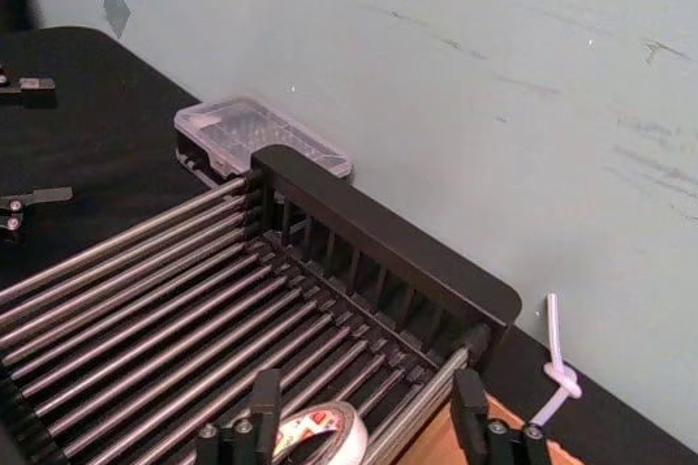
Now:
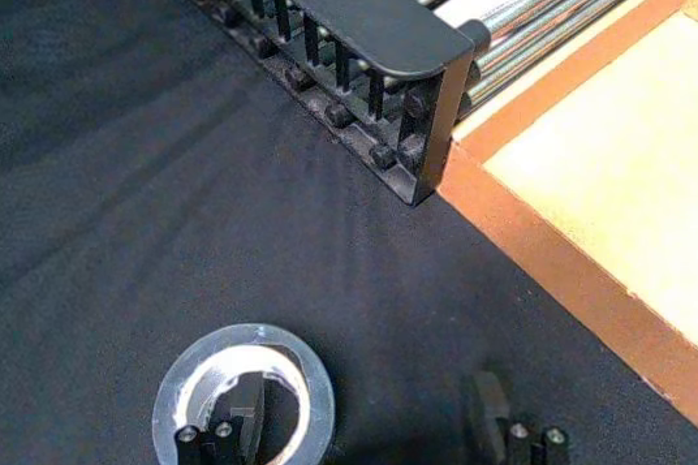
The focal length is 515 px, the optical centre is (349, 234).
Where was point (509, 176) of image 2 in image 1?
out of view
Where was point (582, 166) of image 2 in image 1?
out of view
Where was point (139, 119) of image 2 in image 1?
out of view
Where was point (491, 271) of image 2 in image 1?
out of view
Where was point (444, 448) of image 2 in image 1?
out of view
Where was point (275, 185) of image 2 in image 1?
out of view
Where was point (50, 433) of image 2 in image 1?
out of view
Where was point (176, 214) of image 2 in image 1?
out of view
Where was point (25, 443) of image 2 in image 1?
out of view
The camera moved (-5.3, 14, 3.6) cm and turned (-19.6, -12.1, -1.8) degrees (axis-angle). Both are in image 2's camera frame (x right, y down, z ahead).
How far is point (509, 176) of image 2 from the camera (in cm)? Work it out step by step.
In image 1: out of view, so can't triangulate
Depth by eye ≈ 23.9 cm
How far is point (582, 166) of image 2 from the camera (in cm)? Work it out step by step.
In image 1: out of view, so can't triangulate
Depth by eye ≈ 24.1 cm
